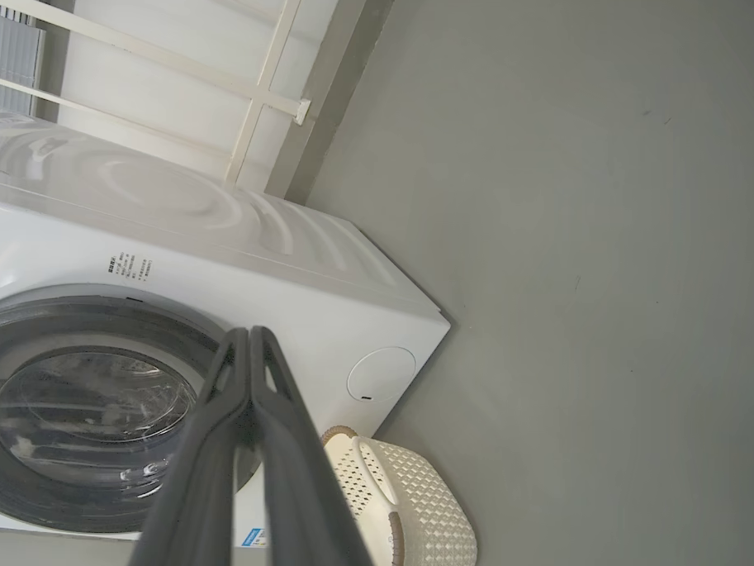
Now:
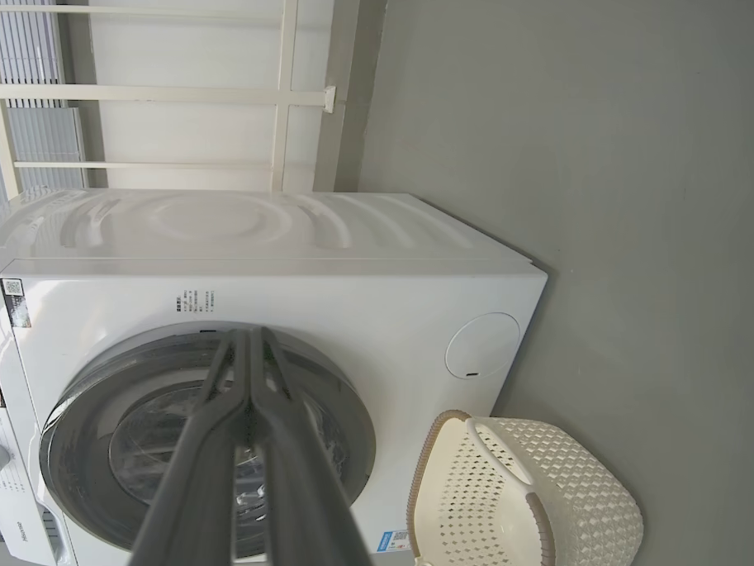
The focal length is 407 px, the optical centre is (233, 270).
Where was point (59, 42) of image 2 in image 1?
out of view
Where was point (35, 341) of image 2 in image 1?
out of view
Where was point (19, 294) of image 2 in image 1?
out of view
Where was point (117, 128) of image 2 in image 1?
[83, 67]
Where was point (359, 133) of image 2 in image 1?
[320, 151]
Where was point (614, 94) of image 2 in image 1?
[547, 183]
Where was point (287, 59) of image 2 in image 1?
[274, 59]
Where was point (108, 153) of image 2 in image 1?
[66, 89]
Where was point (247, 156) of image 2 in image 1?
[209, 140]
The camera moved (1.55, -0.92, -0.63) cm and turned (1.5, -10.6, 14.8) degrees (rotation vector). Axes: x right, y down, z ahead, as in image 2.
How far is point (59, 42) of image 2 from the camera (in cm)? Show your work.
In image 1: out of view, so can't triangulate
Depth by eye ≈ 104.8 cm
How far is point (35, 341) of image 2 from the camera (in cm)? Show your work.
In image 1: out of view, so can't triangulate
Depth by eye ≈ 45.2 cm
